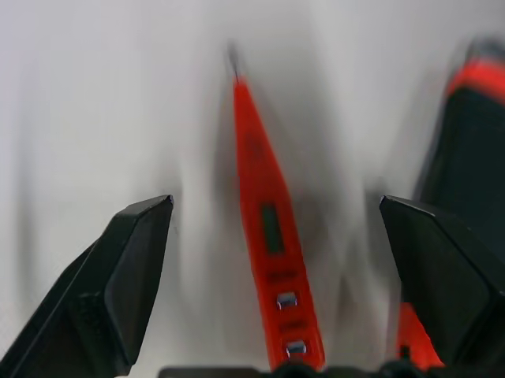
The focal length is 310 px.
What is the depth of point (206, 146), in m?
0.107
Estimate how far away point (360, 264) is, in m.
0.104
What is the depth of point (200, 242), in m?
0.104
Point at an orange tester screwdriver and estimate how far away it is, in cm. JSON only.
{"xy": [278, 267], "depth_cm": 9.6}
